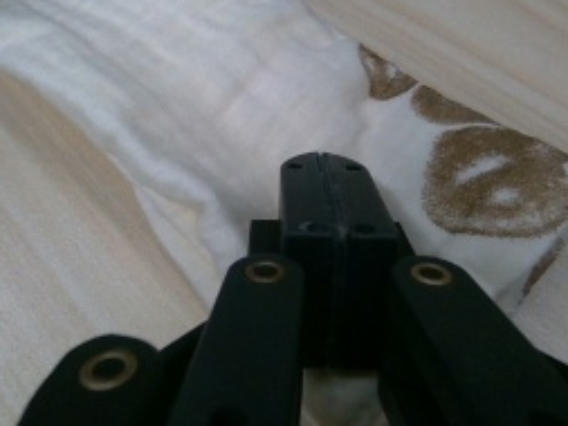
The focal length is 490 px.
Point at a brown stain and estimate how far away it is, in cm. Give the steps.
Pixel: (501, 193)
Endpoints: (500, 128), (500, 236)
Span in pixels = 236 − 128 = 108 px
Real span ≈ 2.1 cm
Distance = focal length × real span / span in pixels = 490 × 2.1 / 108 = 9.5 cm
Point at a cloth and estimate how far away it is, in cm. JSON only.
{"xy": [203, 77], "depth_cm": 11.3}
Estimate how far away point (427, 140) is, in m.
0.097
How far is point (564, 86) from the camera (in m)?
0.128
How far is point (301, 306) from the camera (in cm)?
6.3
